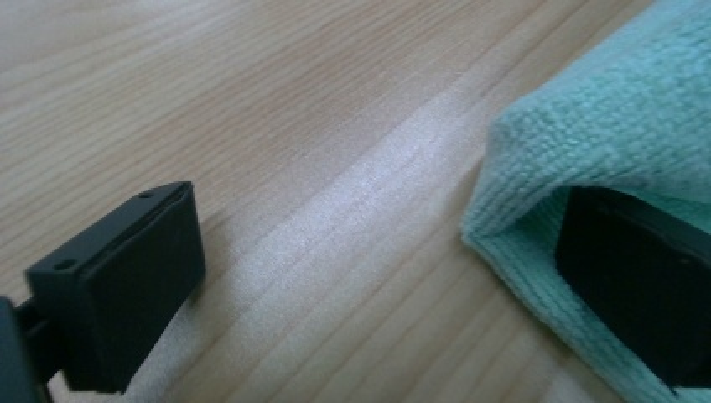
> How far is the cloth located at (606, 118) from me, looking through this camera? Use cm. Reply in plain English.
Relative to the camera, the cloth located at (606, 118) sits at a depth of 7.0 cm.
> Straight-line distance, the cloth located at (606, 118) to pixel (299, 272)? Use cm. Reply in plain English.
The cloth located at (606, 118) and pixel (299, 272) sit about 7.7 cm from each other.
> What's the camera's distance to pixel (423, 68)? Use cm. Reply in plain English.
The estimated depth of pixel (423, 68) from the camera is 12.0 cm.
> i need the depth for pixel (515, 220)
Use cm. Reply in plain English.
In this image, the depth of pixel (515, 220) is roughly 8.4 cm.
> Tell me the distance between the camera and pixel (602, 163). Use cm. Reply in plain English.
From where the picture was taken, pixel (602, 163) is about 7.0 cm away.
> What's the range from the camera to pixel (550, 64)? Use cm. Reply in plain English.
Measured from the camera, pixel (550, 64) is 12.3 cm away.
> Estimate how far from the lens pixel (299, 272) is. Use cm. Reply in plain English.
The camera sees pixel (299, 272) at a depth of 9.6 cm.
> Please report the distance between the lens and pixel (363, 239). Use cm. Reply in plain English.
The image puts pixel (363, 239) at a depth of 9.9 cm.
